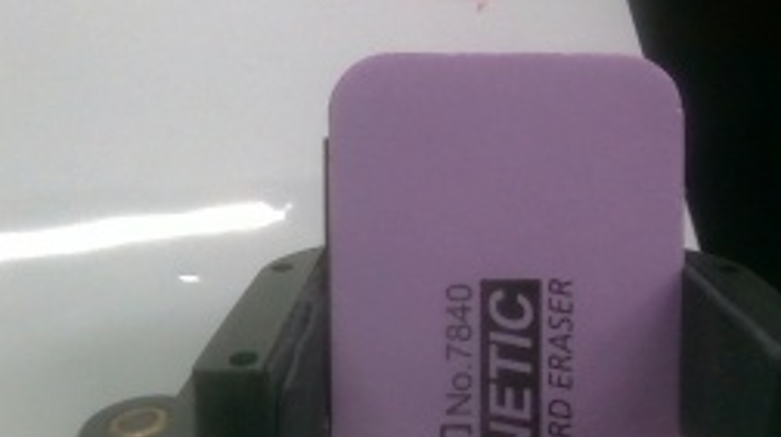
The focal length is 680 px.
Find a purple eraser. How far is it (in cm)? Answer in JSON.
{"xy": [509, 162], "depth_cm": 8.9}
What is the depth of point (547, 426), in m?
0.08
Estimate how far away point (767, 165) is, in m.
1.38
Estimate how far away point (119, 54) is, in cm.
17.2
